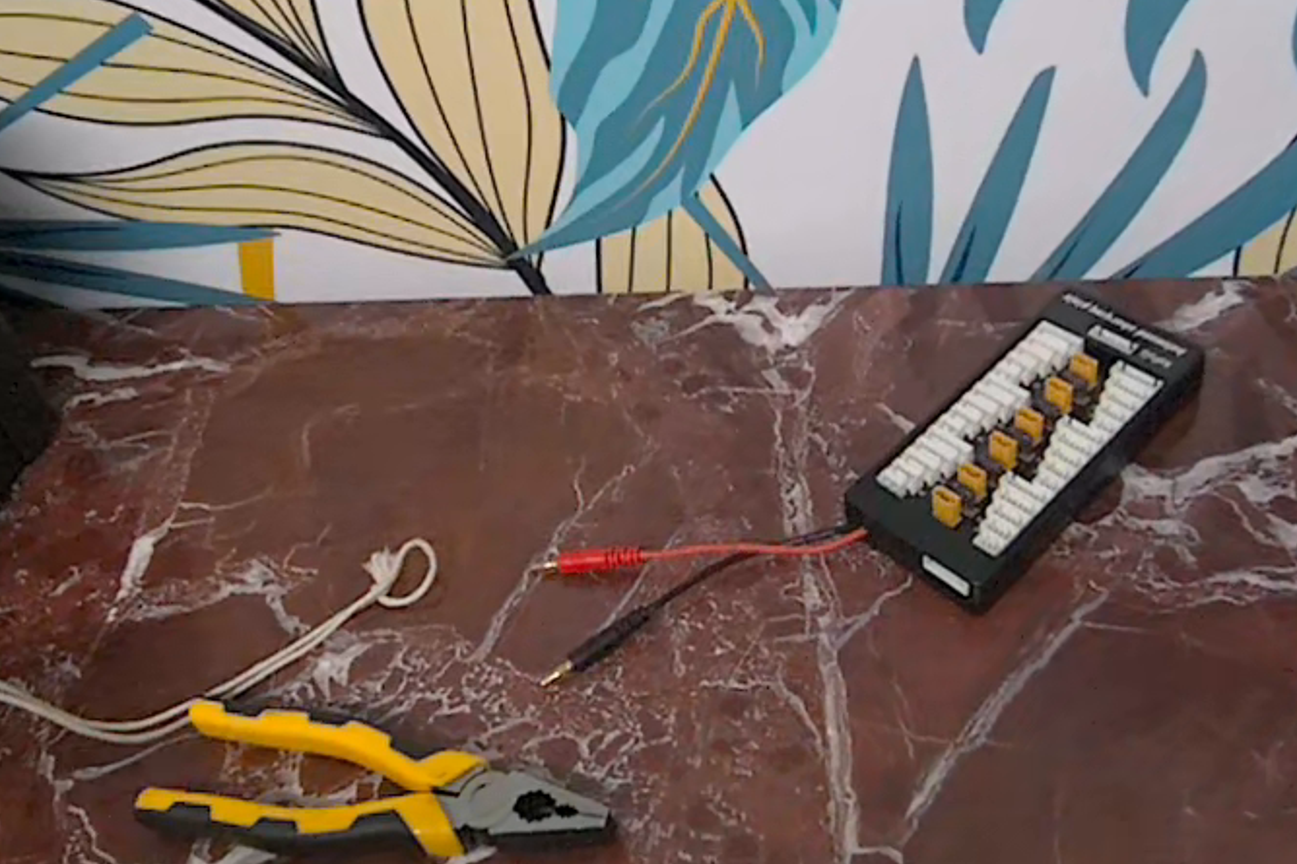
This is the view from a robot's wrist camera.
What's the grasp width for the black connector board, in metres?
Roughly 0.067m

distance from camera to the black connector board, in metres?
Roughly 0.509m

